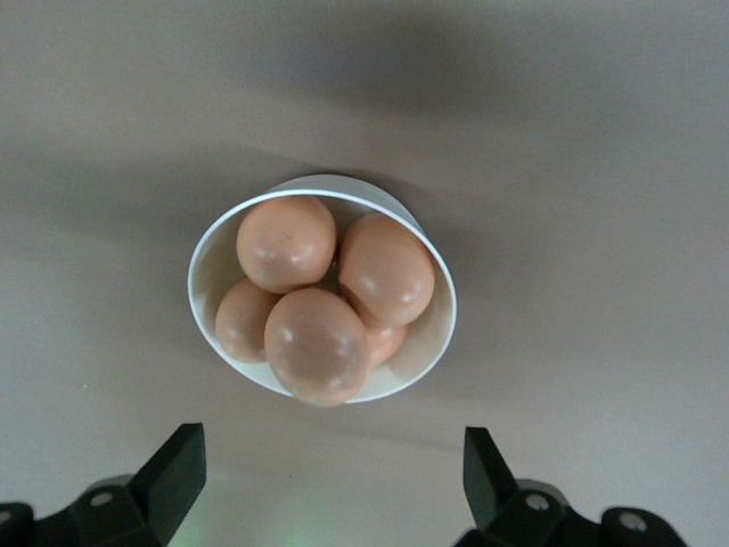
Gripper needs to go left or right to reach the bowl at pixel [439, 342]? right
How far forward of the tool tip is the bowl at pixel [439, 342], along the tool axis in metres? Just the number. 0.046
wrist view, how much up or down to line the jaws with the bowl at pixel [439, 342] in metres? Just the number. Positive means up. +0.023
